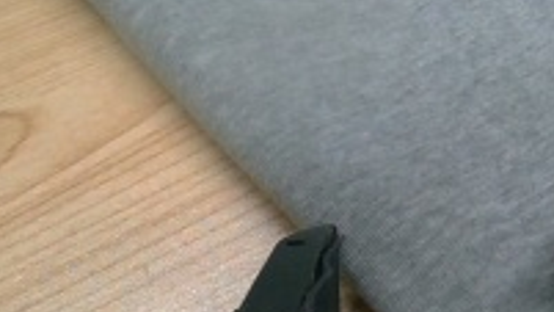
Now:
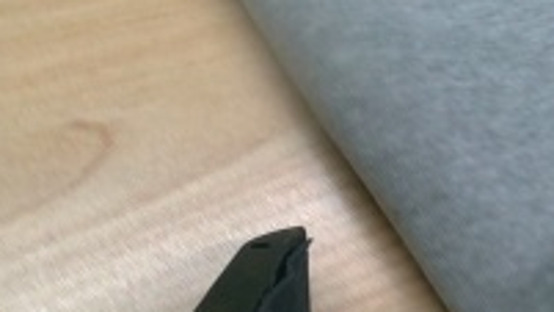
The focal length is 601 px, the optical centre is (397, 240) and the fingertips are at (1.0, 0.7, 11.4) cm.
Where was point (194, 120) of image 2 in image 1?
[103, 94]
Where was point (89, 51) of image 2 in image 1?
[8, 53]
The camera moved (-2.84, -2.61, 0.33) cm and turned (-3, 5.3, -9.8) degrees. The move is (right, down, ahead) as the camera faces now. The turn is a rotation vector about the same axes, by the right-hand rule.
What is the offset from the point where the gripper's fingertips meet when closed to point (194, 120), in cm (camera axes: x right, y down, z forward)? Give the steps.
Same point in image 1: (103, 94)
Lens distortion: small
Without the rotation = (103, 94) rotated by (3, -5.3, 9.8) degrees = (60, -4)
Shift in x = 60 - 194 = -134 px
Pixels from centre = 60 - 397 = -337 px
Depth = (focal length × move right - pixels from centre × move ahead) / shift = (601 × (-2.84) - (-337) × 0.33) / (-134) = (-1706.84 - (-111.21)) / (-134) = -1595.63 / (-134) = 11.9 cm
Right of the camera = (x - centre x) × depth / focal length = (194 - 397) × 11.9 / 601 = -4.0 cm
Down from the camera = (y - centre y) × depth / focal length = (120 - 240) × 11.9 / 601 = -2.4 cm
Offset = (right, down, depth) - fingertips = (-4.0, -2.4, 11.9) - (1.0, 0.7, 11.4) = (-5.0, -3.1, 0.5) cm
Between the fingers? no
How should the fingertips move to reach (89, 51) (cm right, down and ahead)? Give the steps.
Same point in image 1: (8, 53)
Lens distortion: small
Without the rotation = (8, 53) rotated by (3, -5.3, 9.8) degrees = (-41, -71)
Shift in x = -41 - 89 = -130 px
Pixels from centre = -41 - 397 = -438 px
Depth = (focal length × move right - pixels from centre × move ahead) / shift = (601 × (-2.84) - (-438) × 0.33) / (-130) = (-1706.84 - (-144.54)) / (-130) = -1562.3 / (-130) = 12.0 cm
Right of the camera = (x - centre x) × depth / focal length = (89 - 397) × 12.0 / 601 = -6.1 cm
Down from the camera = (y - centre y) × depth / focal length = (51 - 240) × 12.0 / 601 = -3.8 cm
Offset = (right, down, depth) - fingertips = (-6.1, -3.8, 12.0) - (1.0, 0.7, 11.4) = (-7.1, -4.5, 0.6) cm
Between the fingers? no
